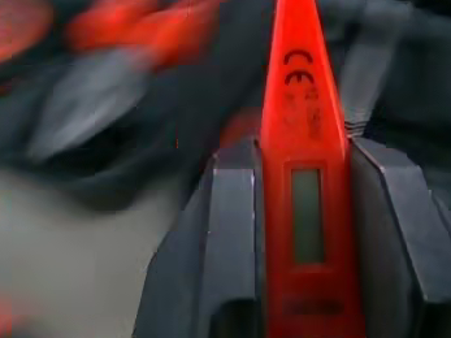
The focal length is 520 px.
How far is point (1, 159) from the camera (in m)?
0.173
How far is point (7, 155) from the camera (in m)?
0.174
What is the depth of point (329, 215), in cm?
8.5
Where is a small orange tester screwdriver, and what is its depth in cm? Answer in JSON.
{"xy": [300, 96], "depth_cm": 9.5}
